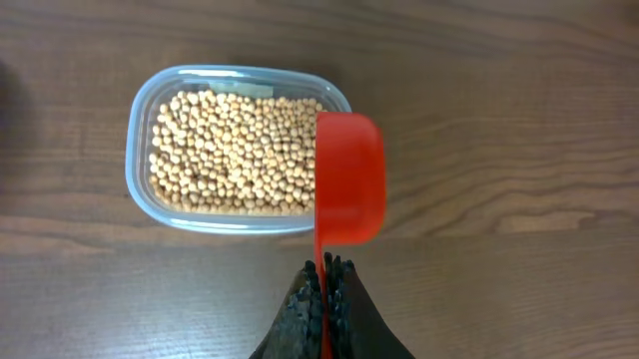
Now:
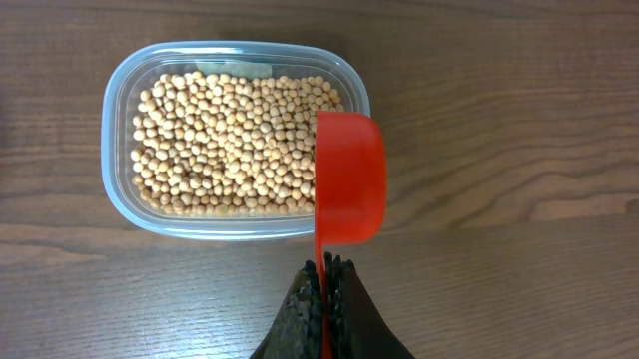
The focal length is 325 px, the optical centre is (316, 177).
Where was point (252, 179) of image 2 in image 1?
[251, 183]
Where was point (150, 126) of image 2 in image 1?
[166, 134]
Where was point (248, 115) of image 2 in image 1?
[250, 128]
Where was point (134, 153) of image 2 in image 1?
[152, 156]
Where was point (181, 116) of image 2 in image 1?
[193, 127]
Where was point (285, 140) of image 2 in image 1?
[281, 151]
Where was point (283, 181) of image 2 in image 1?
[278, 186]
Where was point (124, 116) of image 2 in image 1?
[146, 124]
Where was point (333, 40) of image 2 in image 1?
[326, 69]
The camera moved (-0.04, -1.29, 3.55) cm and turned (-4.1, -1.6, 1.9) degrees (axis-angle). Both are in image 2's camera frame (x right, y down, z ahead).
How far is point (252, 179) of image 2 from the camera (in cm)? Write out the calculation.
Match in image 1: (251, 183)
Lens distortion: small
Without the rotation = (251, 183) rotated by (4.1, 1.6, -1.9) degrees = (260, 162)
Parallax in y = 162 − 179 = -17 px
Pixels from centre = 162 − 177 = -15 px
Depth = (focal length × move down − pixels from centre × move ahead) / parallax = (325 × (-1.29) − (-15) × 3.55) / (-17) = (-419.25 − (-53.25)) / (-17) = -366 / (-17) = 21.5 cm
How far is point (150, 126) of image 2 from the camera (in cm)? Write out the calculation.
Match in image 1: (166, 134)
Lens distortion: small
Without the rotation = (166, 134) rotated by (4.1, 1.6, -1.9) degrees = (174, 116)
Parallax in x = 174 − 150 = 24 px
Pixels from centre = 174 − 316 = -142 px
Depth = (focal length × move right − pixels from centre × move ahead) / parallax = (325 × (-0.04) − (-142) × 3.55) / 24 = (-13 − (-504.1)) / 24 = 491.1 / 24 = 20.5 cm
